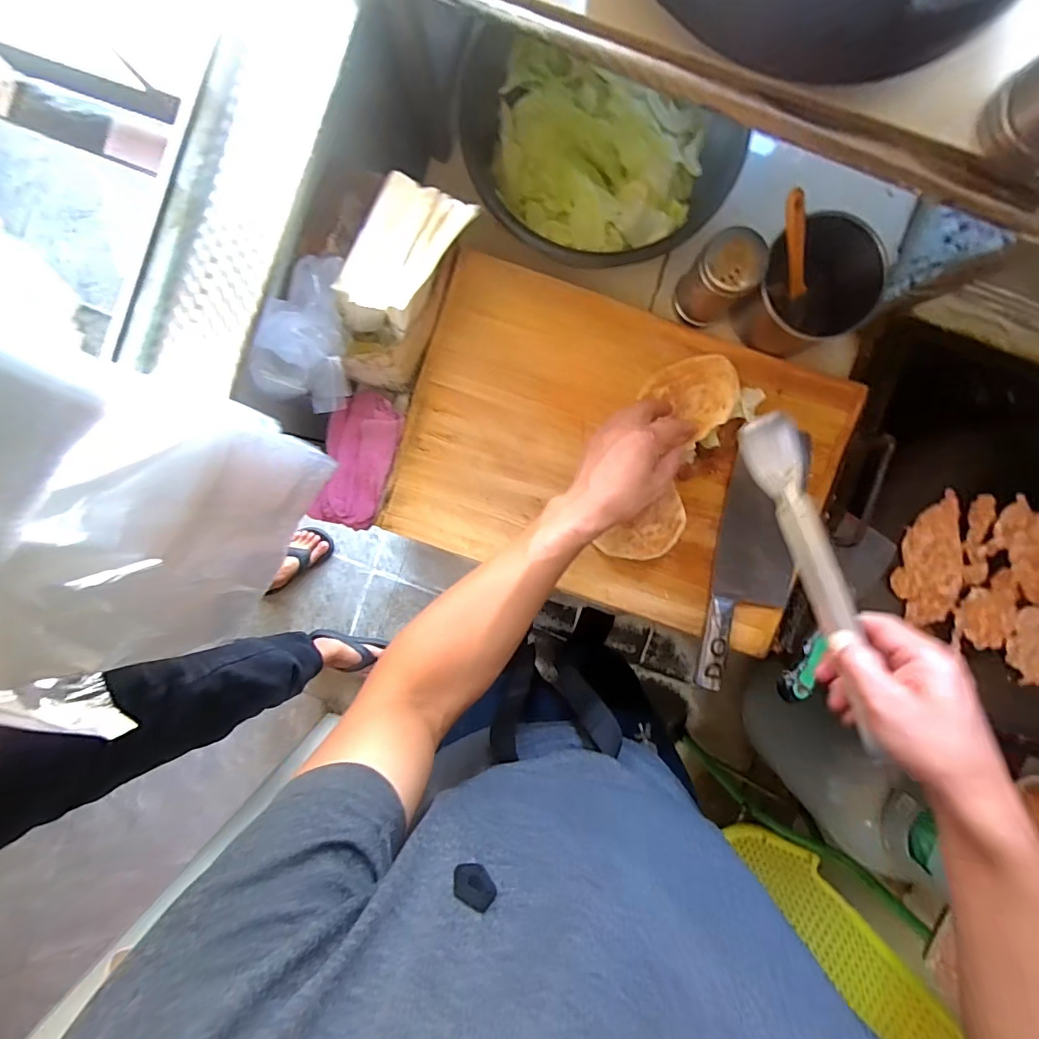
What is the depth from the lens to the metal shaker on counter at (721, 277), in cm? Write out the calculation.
Edges: (761, 235), (678, 319)
Physical span parallel to the image plane ~ 12.5 cm
Span in pixels = sqrt((761 - 678)**2 + (319 - 235)**2) = 118 px
Focal length ~ 490 px
Depth = focal length * physical span / span in pixels = 490 * 12.5 / 118 = 51.9 cm
